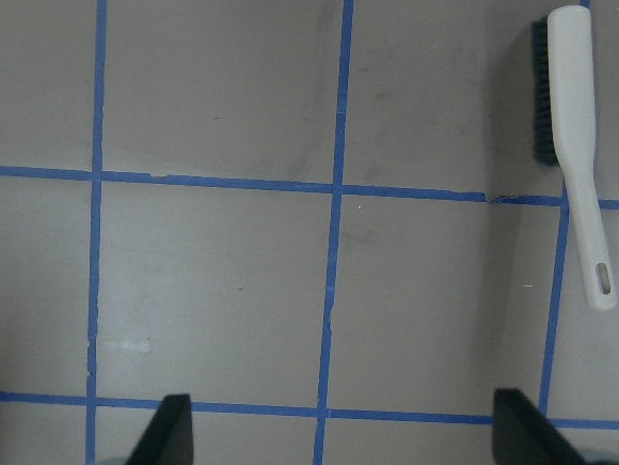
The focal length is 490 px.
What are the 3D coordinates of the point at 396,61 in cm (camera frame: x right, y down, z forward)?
(8.8, -17.2, 49.4)

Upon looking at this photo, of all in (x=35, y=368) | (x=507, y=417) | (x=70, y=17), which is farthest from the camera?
(x=35, y=368)

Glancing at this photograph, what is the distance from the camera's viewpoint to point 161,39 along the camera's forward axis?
1.593ft

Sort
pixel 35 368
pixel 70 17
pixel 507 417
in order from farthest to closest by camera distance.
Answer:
pixel 35 368
pixel 70 17
pixel 507 417

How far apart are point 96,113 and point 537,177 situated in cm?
45.5

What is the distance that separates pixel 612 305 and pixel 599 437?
0.204 meters

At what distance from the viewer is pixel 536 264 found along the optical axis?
0.521 meters

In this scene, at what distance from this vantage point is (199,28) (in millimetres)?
485

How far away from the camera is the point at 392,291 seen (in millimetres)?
521

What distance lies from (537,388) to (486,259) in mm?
154

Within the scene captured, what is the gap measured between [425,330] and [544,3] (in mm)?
355

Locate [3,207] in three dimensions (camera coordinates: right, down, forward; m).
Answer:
(-0.313, -0.025, 0.502)

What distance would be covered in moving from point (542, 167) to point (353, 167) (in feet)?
0.642

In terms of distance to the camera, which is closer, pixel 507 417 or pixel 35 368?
pixel 507 417

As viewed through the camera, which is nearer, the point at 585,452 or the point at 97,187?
the point at 97,187

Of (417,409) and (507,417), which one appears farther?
(417,409)

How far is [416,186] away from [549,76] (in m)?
0.158

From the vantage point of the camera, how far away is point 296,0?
484 millimetres

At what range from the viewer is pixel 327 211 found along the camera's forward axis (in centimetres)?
51.0

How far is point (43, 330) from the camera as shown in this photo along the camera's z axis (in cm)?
51.8

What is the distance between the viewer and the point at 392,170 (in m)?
0.506

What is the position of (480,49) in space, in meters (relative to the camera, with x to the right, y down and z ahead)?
(0.173, -0.184, 0.494)

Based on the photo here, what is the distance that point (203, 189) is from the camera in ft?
1.654
